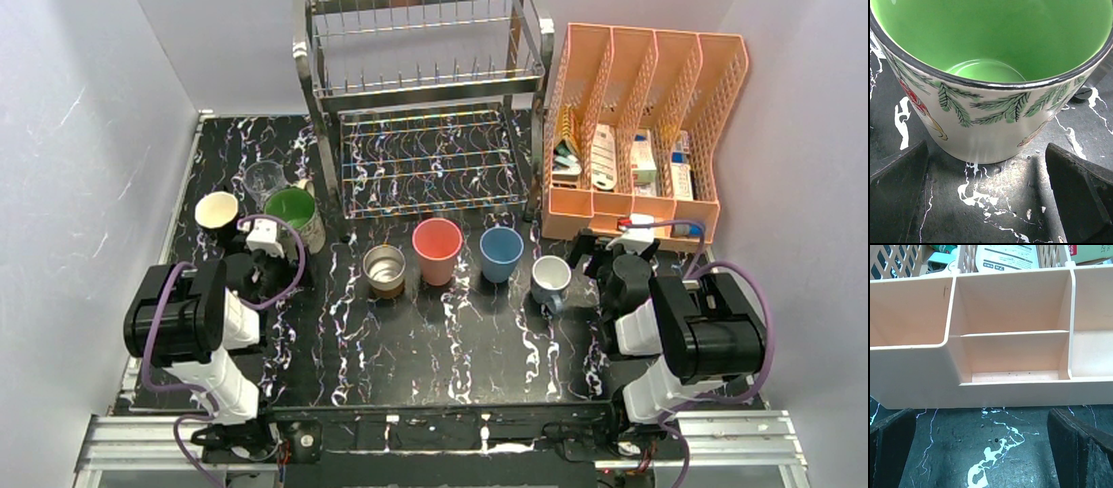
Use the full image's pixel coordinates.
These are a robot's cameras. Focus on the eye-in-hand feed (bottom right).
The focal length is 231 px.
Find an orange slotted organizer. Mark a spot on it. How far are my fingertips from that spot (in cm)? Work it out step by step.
Where the fingertips would meet: pixel (981, 412), depth ≈ 14.9 cm
Orange slotted organizer: pixel (1006, 343), depth ≈ 17.4 cm
Forward = object depth − fingertip depth = 17.4 − 14.9 = 2.5 cm
Right of the fingertips ≈ 1.7 cm
Down from the fingertips ≈ -4.9 cm
Distance = √(forward² + right² + down²) = √(2.5² + 1.7² + (-4.9)²) = 5.8 cm
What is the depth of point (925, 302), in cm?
17.8
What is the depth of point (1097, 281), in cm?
16.0
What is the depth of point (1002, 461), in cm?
18.3
